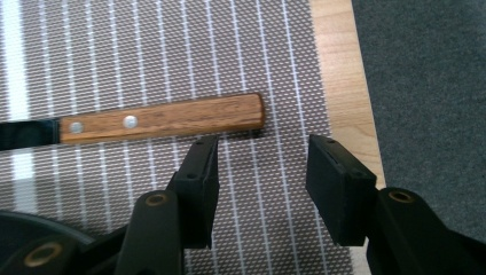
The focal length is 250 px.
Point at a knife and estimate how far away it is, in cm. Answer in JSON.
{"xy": [233, 112], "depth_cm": 11.0}
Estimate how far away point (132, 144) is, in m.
0.126
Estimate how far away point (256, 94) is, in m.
0.110
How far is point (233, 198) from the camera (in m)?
0.120
